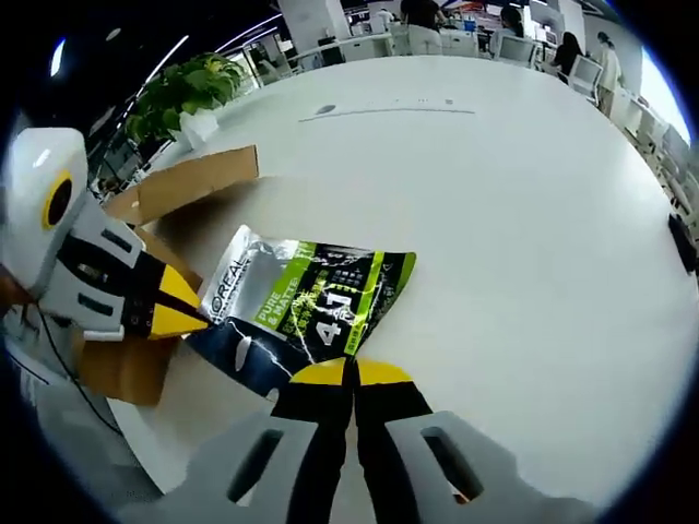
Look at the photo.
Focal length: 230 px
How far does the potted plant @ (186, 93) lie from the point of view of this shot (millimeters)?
I'd estimate 361 mm.
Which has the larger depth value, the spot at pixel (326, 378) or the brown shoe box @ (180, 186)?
The brown shoe box @ (180, 186) is deeper.
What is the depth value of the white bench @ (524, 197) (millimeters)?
The depth is 154 mm.
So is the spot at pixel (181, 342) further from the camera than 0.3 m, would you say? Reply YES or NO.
NO
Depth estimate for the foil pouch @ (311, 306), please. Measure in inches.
About 5.8 in.
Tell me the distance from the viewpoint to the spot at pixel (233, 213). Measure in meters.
That's 0.241 m.
